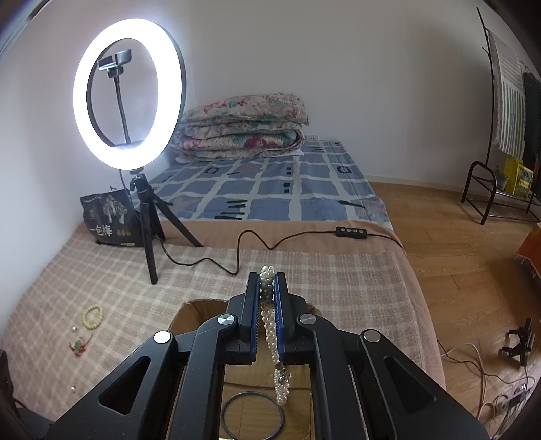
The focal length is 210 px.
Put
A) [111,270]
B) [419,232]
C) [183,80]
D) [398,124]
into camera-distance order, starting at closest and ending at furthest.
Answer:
[183,80]
[111,270]
[419,232]
[398,124]

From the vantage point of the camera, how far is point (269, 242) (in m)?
0.418

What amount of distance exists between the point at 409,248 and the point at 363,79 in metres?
1.088

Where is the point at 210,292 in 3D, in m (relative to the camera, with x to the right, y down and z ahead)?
(-0.092, 0.112, 0.325)

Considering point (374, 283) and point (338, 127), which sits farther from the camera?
point (338, 127)

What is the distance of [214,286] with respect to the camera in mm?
334

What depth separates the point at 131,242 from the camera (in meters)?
0.428

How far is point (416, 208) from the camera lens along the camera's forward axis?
1076 mm

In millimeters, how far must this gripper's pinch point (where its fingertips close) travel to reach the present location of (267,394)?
163

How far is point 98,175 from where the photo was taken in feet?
1.999

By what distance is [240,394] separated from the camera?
7.06 inches

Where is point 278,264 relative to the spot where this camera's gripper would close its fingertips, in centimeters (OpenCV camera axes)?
(2.1, 3.4, 23.8)

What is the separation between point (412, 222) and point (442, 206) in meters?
0.429

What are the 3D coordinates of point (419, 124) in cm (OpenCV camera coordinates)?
(110.7, -72.8, 106.6)

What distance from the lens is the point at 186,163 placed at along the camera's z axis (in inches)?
41.08

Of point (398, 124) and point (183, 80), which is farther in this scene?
point (398, 124)

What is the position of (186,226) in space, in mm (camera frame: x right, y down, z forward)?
(-198, 3, 494)

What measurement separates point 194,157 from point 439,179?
181.1 cm

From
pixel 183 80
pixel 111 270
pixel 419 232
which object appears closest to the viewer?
pixel 183 80

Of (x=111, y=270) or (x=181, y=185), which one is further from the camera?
(x=181, y=185)

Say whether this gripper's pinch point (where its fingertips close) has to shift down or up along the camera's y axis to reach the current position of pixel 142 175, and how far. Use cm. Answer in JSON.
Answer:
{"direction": "up", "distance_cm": 12.3}

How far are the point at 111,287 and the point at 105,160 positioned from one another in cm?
25.2

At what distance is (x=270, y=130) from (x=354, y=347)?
3.207ft

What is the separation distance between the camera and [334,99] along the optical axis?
114.3 centimetres

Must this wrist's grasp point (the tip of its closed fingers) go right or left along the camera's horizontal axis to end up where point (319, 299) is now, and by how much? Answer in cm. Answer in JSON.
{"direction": "right", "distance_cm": 7.9}

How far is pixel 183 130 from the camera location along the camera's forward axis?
94.0cm

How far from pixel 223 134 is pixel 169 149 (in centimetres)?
33.4
